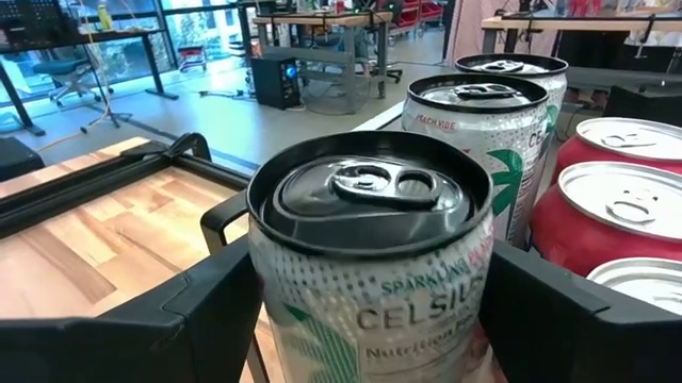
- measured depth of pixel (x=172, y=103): 367cm.
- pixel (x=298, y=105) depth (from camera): 339cm.
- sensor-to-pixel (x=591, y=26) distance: 189cm.
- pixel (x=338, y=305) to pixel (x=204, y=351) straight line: 3cm.
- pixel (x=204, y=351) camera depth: 6cm.
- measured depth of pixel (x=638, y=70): 204cm.
